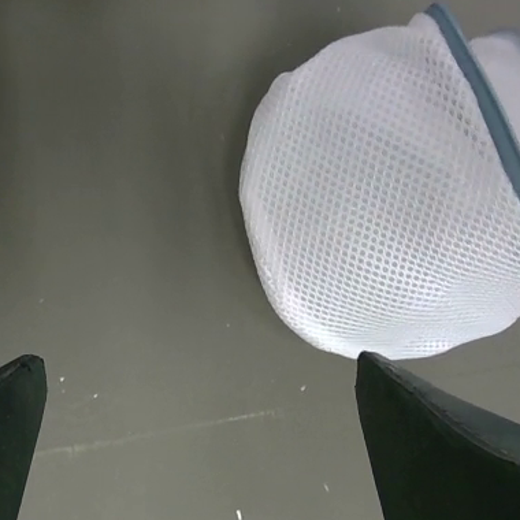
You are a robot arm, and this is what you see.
**Question:** Project the fingertip-to-laundry bag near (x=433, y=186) vector onto the approach axis: how long is it?
[A] 293 mm [B] 520 mm [C] 93 mm [D] 165 mm
**Answer:** C

**Question:** Quick one: is the laundry bag leftward of the tool tip?
[A] Yes [B] No
**Answer:** B

